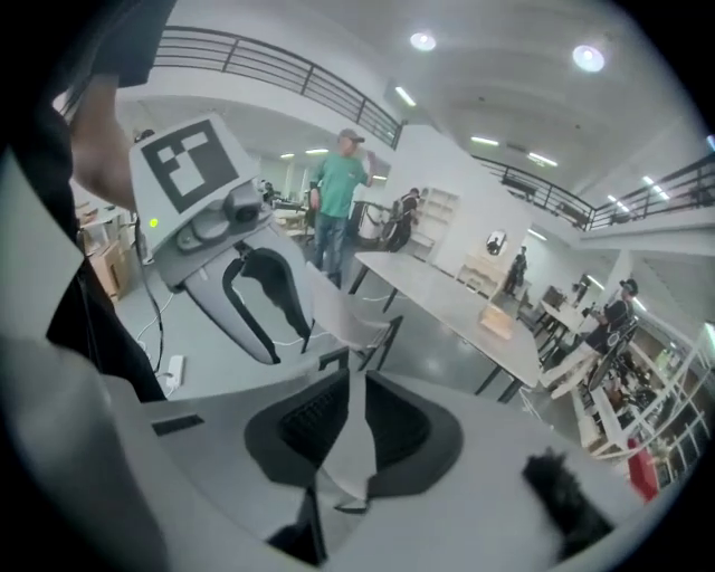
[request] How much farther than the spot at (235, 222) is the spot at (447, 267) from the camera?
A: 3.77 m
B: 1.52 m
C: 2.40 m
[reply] A
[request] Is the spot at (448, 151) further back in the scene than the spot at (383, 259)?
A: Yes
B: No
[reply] A
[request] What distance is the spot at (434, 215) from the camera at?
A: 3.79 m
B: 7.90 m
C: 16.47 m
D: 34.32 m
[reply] A
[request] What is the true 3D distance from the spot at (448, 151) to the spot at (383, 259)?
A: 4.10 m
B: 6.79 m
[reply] A
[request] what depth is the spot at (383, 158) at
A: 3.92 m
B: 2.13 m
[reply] A
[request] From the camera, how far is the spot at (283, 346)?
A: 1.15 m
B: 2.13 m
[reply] A
